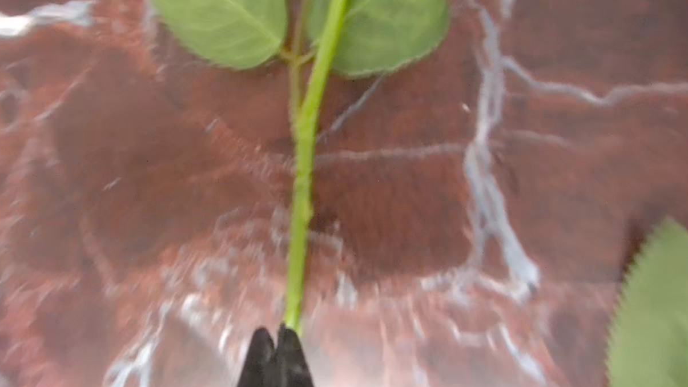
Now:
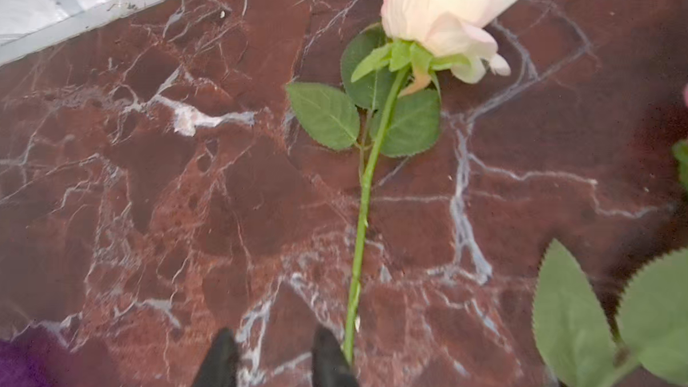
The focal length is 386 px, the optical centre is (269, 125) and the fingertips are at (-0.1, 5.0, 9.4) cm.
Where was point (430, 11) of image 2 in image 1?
out of view
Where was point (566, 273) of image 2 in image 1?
out of view
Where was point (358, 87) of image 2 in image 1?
out of view
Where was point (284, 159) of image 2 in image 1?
[153, 91]
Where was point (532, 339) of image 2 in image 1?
out of view
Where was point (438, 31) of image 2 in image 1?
out of view
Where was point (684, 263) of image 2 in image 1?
out of view
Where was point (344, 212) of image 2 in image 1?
[269, 185]
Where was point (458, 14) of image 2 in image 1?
out of view
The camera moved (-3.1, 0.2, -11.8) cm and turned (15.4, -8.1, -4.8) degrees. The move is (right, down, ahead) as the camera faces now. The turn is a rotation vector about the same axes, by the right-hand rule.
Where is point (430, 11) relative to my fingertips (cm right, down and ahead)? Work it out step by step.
Same point in image 1: out of view, so can't triangulate
Estimated depth ~ 19.7 cm
Right of the camera ~ 8.2 cm
Down from the camera ~ -5.5 cm
From the fingertips = (right, down, depth) - fingertips = (8.2, -5.5, 19.7) - (-0.1, 5.0, 9.4) = (8.3, -10.5, 10.3) cm
Between the fingers? no
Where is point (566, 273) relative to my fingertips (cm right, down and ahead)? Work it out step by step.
Same point in image 1: out of view, so can't triangulate
Estimated depth ~ 18.4 cm
Right of the camera ~ 14.2 cm
Down from the camera ~ 6.6 cm
From the fingertips = (right, down, depth) - fingertips = (14.2, 6.6, 18.4) - (-0.1, 5.0, 9.4) = (14.3, 1.6, 9.0) cm
Between the fingers? no
